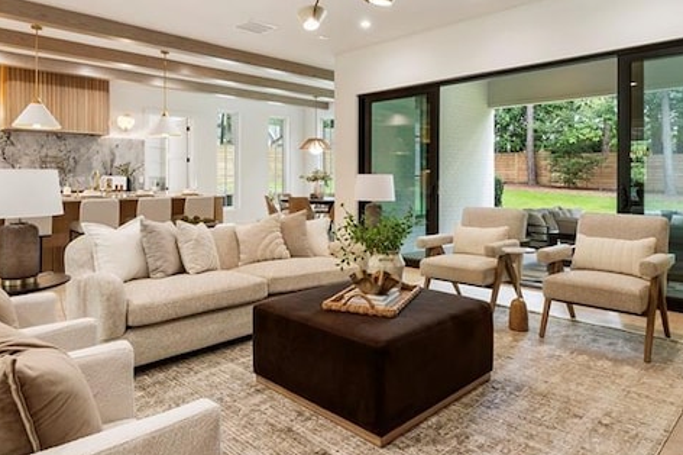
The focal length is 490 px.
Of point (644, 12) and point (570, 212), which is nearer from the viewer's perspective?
point (644, 12)

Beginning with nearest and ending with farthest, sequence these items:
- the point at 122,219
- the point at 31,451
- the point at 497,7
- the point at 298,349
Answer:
1. the point at 31,451
2. the point at 298,349
3. the point at 497,7
4. the point at 122,219

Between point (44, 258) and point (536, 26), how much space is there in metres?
6.29

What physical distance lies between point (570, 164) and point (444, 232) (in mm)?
4303

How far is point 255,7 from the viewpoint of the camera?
217 inches

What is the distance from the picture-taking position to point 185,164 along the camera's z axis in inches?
411

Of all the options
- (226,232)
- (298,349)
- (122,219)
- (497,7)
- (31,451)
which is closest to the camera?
(31,451)

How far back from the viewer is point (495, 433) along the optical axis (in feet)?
7.46

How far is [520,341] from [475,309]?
108 centimetres

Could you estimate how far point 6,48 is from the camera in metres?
7.17

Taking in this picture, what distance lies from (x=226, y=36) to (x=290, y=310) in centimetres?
507

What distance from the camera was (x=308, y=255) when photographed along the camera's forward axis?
15.0 ft

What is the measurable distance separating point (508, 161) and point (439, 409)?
882 cm

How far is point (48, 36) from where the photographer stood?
22.1 feet

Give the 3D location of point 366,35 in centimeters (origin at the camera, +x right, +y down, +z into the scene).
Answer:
(34, -252, 648)

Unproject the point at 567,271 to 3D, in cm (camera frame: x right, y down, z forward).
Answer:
(180, 35, 383)

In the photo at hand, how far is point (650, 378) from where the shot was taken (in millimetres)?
2864

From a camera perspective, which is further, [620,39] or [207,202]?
[207,202]

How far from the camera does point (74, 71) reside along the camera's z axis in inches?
314

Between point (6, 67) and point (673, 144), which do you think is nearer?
point (673, 144)

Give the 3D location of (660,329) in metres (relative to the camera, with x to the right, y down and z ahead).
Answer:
(2.56, 0.82, 3.82)

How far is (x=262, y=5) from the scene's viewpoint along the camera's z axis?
17.8 ft

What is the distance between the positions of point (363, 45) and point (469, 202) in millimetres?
2922
